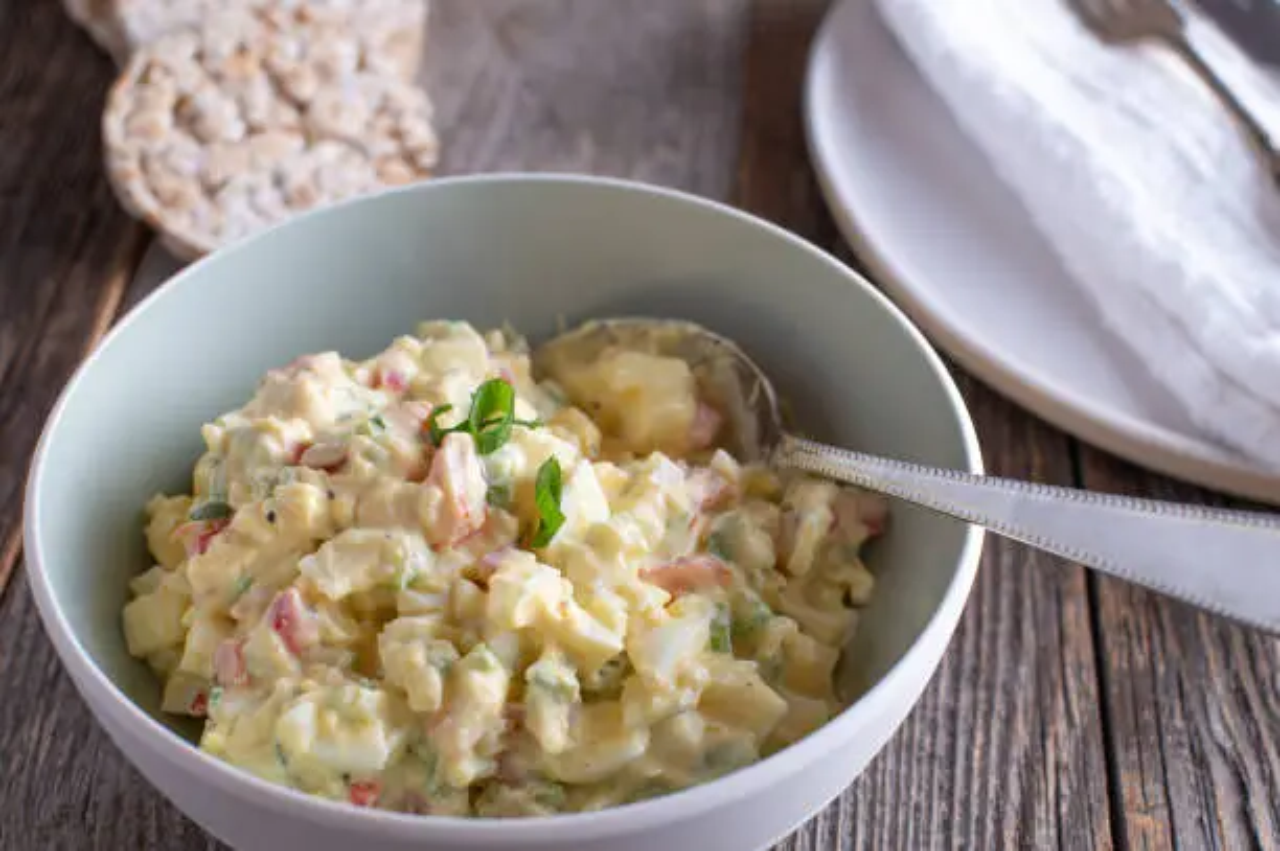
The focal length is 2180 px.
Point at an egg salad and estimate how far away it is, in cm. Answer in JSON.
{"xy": [494, 586], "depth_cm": 33.1}
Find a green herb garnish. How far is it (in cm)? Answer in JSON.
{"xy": [484, 419], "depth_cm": 35.9}
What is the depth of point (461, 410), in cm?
36.7
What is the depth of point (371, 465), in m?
0.349
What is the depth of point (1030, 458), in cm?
43.8
